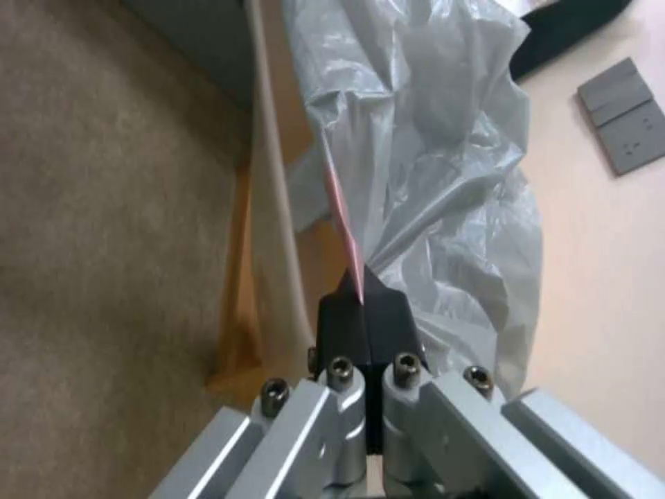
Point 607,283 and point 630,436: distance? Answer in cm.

17.8 centimeters

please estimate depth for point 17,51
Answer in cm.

51.6 centimeters

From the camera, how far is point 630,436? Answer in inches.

19.1 inches

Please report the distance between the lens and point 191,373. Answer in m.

0.601 meters

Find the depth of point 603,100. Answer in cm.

64.6 centimeters

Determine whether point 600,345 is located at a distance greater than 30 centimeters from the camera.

yes

